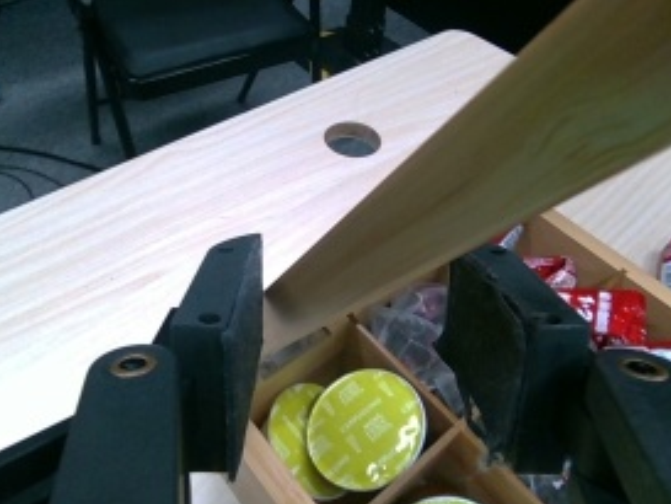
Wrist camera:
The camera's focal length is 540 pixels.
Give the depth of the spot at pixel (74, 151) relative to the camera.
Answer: Roughly 132.9 centimetres from the viewpoint.
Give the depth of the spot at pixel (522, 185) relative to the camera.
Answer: Roughly 6.0 centimetres from the viewpoint.
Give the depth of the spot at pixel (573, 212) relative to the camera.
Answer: Roughly 43.3 centimetres from the viewpoint.
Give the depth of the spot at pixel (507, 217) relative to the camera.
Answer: Roughly 6.3 centimetres from the viewpoint.
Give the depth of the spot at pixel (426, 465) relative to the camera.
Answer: Roughly 21.8 centimetres from the viewpoint.
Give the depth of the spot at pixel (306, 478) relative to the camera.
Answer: Roughly 23.1 centimetres from the viewpoint.
